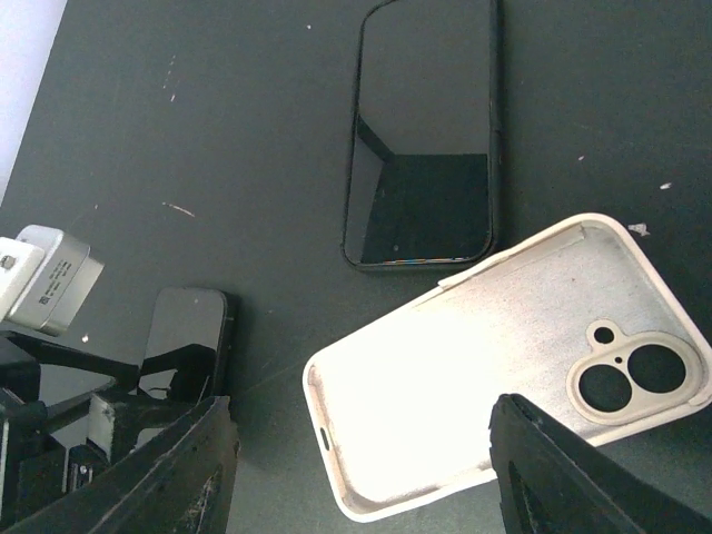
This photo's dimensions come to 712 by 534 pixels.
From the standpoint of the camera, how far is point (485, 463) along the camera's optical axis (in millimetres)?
170

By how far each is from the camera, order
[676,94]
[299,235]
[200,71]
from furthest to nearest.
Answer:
[200,71] → [299,235] → [676,94]

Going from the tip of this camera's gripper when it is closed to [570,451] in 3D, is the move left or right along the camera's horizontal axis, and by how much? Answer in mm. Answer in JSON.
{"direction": "right", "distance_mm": 31}

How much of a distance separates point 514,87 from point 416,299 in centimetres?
10.7

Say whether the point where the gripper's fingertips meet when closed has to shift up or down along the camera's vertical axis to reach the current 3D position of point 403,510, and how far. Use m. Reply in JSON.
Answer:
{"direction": "down", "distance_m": 0.067}

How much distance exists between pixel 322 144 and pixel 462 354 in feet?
0.468

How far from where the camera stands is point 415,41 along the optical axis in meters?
0.221

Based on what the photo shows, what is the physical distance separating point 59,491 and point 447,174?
0.680ft

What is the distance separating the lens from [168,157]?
33.0cm

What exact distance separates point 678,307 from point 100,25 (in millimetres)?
550

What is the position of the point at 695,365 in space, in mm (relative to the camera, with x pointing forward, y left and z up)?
(144, -115, -32)

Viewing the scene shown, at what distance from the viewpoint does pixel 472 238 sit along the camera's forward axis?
0.603 feet

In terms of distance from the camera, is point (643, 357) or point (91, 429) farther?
point (91, 429)

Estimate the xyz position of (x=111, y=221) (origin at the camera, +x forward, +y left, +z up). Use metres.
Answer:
(0.352, 0.195, 0.038)

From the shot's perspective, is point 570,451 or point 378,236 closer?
point 570,451

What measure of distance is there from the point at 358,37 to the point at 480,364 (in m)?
0.197

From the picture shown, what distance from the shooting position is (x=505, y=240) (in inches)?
7.31

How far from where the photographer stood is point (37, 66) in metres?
0.514

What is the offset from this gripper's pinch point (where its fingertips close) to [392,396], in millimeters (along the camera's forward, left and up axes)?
(100, -15, -24)

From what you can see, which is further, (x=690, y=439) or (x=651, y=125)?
(x=651, y=125)

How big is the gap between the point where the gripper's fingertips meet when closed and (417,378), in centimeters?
10.1

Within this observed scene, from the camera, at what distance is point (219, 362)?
0.244 meters

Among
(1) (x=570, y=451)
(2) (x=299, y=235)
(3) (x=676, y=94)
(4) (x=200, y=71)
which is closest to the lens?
(1) (x=570, y=451)

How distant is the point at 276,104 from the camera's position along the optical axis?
0.279m

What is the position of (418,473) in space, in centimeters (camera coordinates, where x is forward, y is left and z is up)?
(18.2, -2.8, -8.6)

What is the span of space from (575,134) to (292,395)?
0.179 metres

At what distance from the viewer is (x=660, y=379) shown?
0.486 ft
